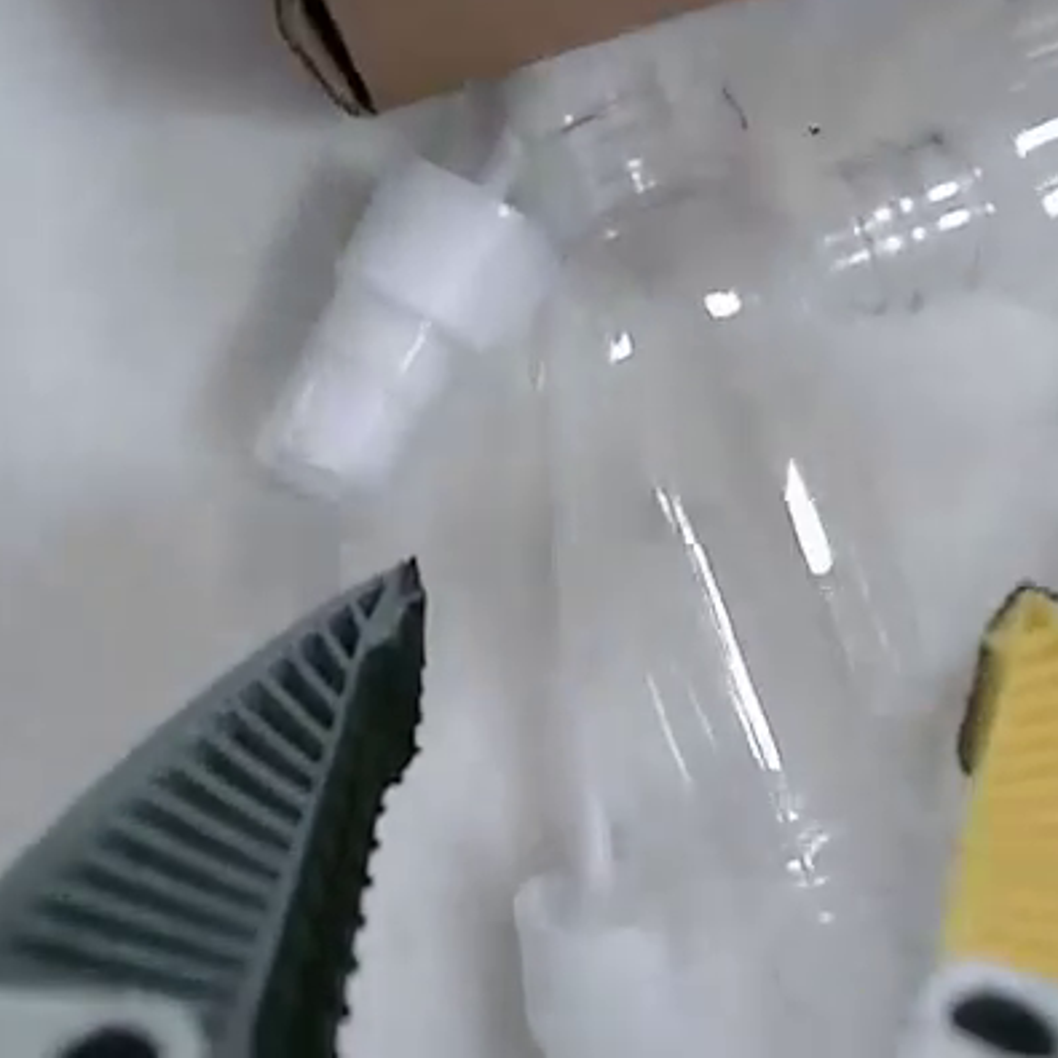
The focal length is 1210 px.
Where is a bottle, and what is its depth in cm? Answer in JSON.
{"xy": [729, 909], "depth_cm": 16.9}
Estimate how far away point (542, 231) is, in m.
0.167
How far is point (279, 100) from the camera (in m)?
0.171
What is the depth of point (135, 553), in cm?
16.9
